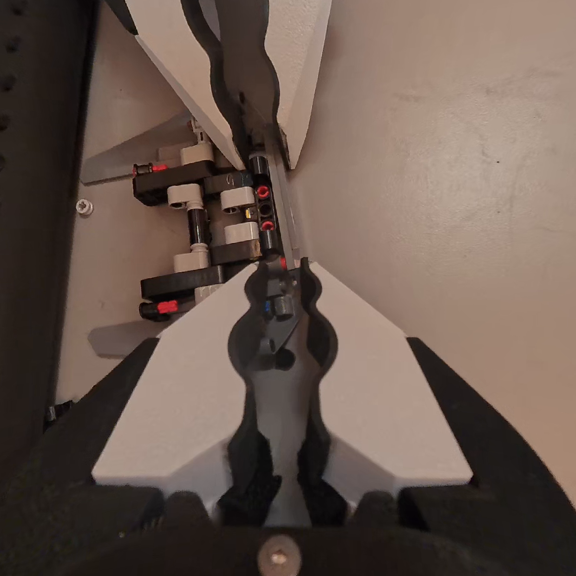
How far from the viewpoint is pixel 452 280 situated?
0.152 metres

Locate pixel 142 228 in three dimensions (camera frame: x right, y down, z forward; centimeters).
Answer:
(-7.3, -2.9, 18.7)

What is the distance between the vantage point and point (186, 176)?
0.167m

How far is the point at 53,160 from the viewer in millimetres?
187

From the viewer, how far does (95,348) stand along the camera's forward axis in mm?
179

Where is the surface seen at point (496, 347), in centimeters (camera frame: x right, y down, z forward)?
(8.0, 2.3, 14.4)

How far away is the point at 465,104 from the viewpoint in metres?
0.163

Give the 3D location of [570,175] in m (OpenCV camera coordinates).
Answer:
(0.111, -0.044, 0.149)

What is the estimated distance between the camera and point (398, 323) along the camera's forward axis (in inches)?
6.03

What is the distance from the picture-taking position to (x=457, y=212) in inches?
6.15

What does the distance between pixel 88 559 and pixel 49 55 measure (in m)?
0.232

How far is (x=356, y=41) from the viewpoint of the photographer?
0.179m

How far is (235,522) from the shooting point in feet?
0.497
